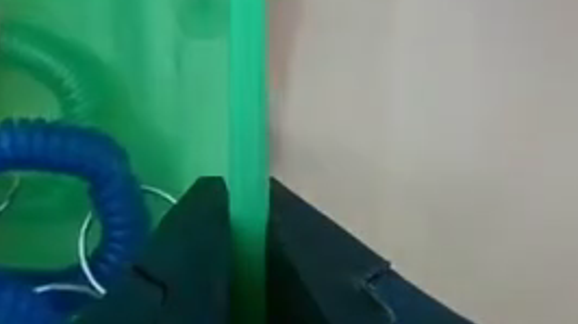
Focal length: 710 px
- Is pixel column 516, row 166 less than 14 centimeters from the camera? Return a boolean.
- False
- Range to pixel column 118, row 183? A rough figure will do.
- Close to 15 centimeters.
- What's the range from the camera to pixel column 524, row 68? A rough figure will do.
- It's about 33 centimeters away.
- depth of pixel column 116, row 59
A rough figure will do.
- 17 centimeters, roughly.
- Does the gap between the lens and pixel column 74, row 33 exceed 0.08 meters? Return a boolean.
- True
